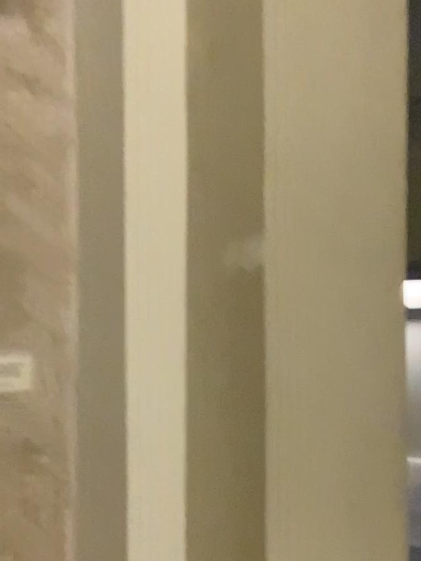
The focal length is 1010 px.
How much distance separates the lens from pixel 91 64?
211 centimetres

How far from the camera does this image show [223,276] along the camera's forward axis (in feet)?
6.82

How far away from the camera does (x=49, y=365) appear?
2080 millimetres

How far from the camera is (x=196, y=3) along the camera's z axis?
216cm

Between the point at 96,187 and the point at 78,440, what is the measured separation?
526 millimetres

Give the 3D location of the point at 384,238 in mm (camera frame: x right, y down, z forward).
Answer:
(407, -97, 2384)

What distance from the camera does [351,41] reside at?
2.31m

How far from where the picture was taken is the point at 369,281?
91.9 inches

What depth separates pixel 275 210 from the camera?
2063 mm

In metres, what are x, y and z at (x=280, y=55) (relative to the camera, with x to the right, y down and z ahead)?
(0.14, -0.46, 2.10)

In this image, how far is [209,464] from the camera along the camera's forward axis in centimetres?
208

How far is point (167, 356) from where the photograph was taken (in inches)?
82.9

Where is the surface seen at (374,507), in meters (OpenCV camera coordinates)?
(0.38, 0.52, 2.32)
